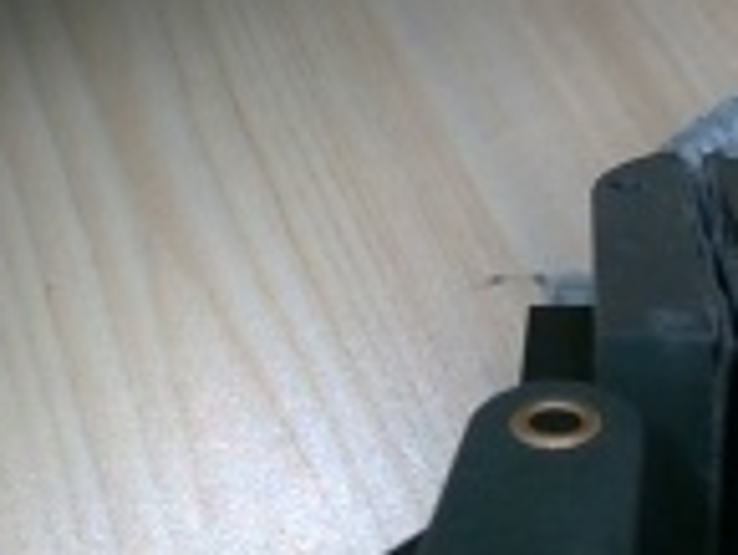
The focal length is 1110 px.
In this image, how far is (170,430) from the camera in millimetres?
141

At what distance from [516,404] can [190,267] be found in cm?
8.0

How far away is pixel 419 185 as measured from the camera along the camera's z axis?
0.14m

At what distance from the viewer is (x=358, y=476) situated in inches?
5.23

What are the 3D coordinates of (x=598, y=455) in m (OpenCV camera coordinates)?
(0.014, 0.011, 0.068)

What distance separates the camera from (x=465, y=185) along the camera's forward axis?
0.467ft

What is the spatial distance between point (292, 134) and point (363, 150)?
0.033 ft

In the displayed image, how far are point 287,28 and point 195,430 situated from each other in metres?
0.06

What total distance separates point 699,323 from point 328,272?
0.237 ft

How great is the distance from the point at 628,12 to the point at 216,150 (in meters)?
0.06

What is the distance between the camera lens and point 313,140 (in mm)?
150

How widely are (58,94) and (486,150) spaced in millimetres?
60

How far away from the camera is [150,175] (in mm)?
153

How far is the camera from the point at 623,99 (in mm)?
142

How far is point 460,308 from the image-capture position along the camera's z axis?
5.39 inches

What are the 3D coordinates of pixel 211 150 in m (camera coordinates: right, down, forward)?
(-0.020, -0.017, 0.153)

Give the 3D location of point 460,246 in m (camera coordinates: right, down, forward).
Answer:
(0.012, -0.004, 0.140)

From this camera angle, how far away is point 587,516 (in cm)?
6.3
